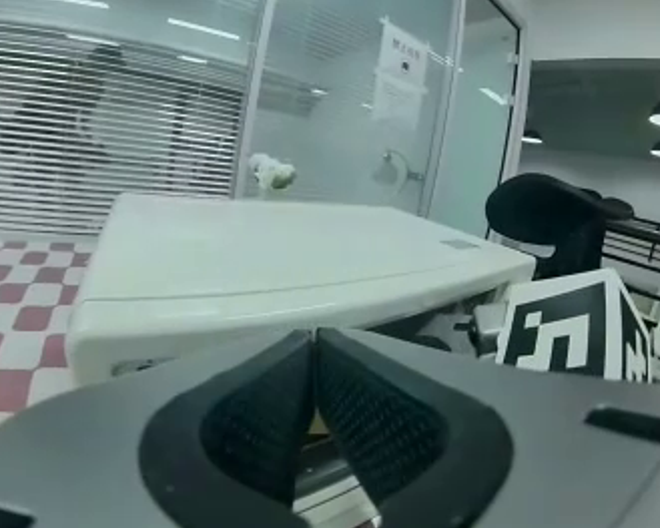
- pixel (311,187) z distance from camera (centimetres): 110
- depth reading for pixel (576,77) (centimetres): 285
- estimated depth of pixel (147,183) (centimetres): 78
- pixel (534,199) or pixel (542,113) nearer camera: pixel (534,199)
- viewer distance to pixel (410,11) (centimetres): 102
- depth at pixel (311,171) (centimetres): 107
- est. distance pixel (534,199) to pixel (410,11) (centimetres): 114
